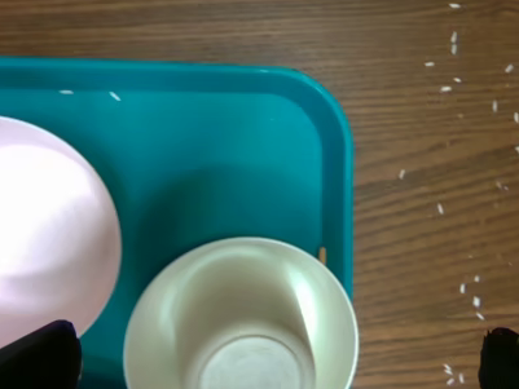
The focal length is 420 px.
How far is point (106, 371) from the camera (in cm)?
25.3
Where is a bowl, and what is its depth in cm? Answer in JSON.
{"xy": [242, 349], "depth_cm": 17.4}
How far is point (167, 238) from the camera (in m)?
0.253
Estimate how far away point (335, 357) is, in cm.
22.3
